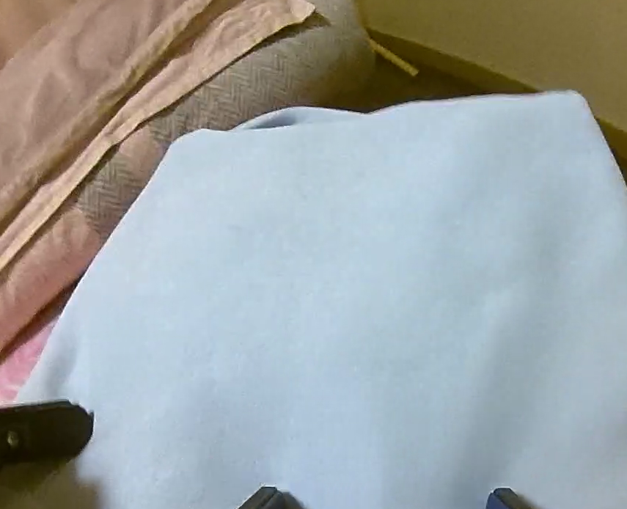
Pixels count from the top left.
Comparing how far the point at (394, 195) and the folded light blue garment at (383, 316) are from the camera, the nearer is the folded light blue garment at (383, 316).
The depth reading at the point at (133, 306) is 23 centimeters.
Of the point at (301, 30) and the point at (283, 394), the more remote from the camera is the point at (301, 30).
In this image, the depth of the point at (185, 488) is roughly 16 centimeters.
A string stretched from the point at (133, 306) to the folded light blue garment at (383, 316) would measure 11 centimeters.
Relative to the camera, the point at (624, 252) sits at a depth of 20 centimeters.
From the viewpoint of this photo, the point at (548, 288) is 19 centimeters away.
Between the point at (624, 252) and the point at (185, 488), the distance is 19 centimeters.
